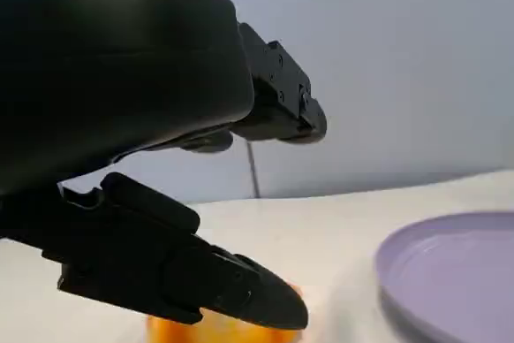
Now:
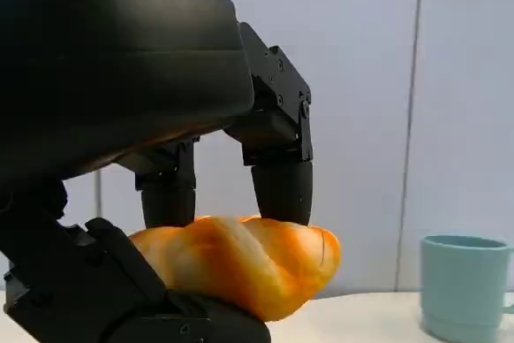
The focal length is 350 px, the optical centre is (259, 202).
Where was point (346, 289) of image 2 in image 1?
[474, 170]
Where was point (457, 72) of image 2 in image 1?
out of view
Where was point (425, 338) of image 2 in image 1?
out of view
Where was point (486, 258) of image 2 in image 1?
out of view
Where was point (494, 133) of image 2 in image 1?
out of view
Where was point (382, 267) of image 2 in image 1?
[512, 145]
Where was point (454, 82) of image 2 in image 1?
out of view
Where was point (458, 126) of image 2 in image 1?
out of view
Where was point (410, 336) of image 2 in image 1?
out of view
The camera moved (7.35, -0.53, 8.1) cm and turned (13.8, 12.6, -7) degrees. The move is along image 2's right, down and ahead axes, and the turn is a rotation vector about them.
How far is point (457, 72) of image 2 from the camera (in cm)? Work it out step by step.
Same point in image 1: out of view, so can't triangulate
Depth by eye: about 41.1 cm
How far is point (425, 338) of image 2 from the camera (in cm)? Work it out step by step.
Same point in image 1: out of view, so can't triangulate
Depth by eye: about 32.9 cm
